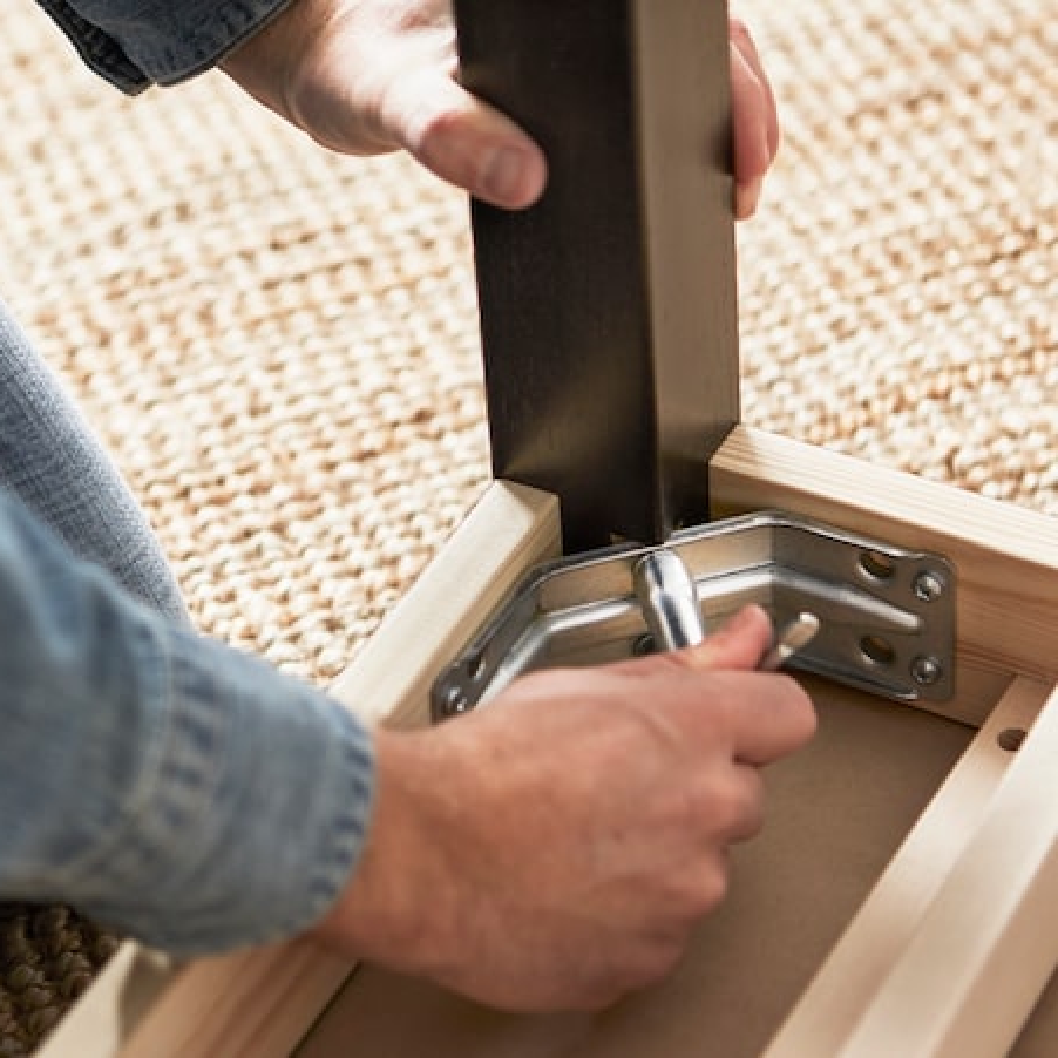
Is the shirt cuff at (233, 808) nearer to the camera than the surface at (625, 270), or the other way round? Answer in a sentence.
It's the shirt cuff at (233, 808).
In this picture, how far from the camera is the surface at (151, 775)? I need it in centimetres. Answer in a sentence.
The depth is 86.2 cm.
Please report the distance between the lens and the surface at (749, 514). I need it in centimetres. Answer in a sentence.
I'd estimate 109.9 cm.
So how far away from us is the surface at (259, 735) in this picture? I need it in centimetres. Tell me briefly.
Depth: 88.0 cm.
